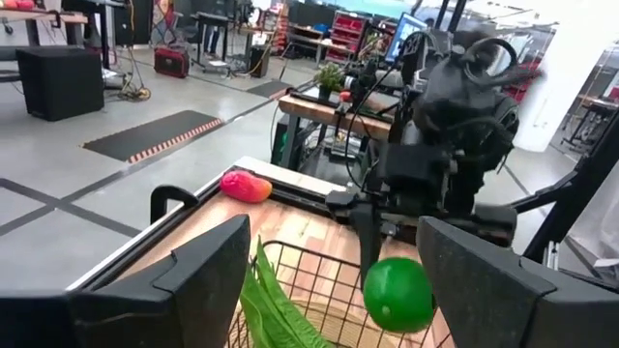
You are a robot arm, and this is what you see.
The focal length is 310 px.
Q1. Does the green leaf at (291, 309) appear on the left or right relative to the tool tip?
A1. Left

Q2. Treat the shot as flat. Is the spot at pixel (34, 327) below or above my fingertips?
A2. Below

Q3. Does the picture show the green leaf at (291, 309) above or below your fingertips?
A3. Below

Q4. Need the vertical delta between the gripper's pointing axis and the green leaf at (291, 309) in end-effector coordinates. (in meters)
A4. 0.247 metres down

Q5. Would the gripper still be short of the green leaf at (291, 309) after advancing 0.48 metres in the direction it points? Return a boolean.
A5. False

